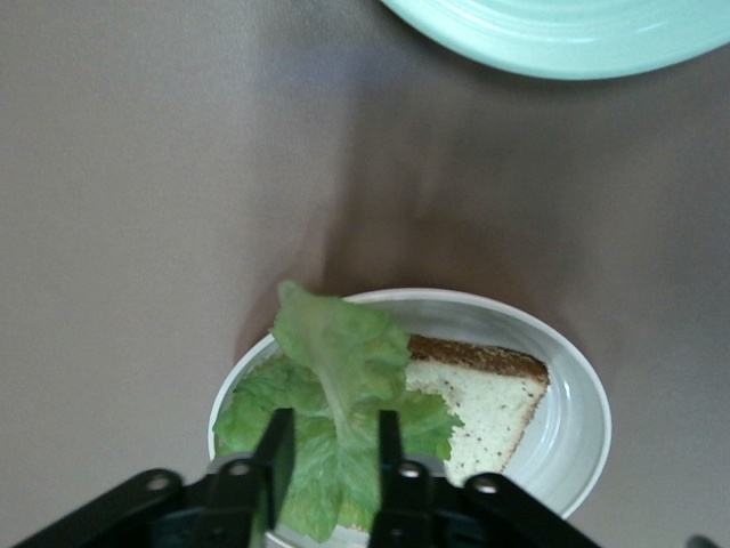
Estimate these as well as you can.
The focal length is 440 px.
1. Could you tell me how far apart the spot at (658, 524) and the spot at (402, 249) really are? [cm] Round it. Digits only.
26
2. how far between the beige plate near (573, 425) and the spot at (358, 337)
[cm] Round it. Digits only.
13
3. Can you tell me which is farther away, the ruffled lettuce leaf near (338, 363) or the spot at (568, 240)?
spot at (568, 240)
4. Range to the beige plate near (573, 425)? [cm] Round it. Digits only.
22
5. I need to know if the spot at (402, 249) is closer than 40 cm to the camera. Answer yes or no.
yes
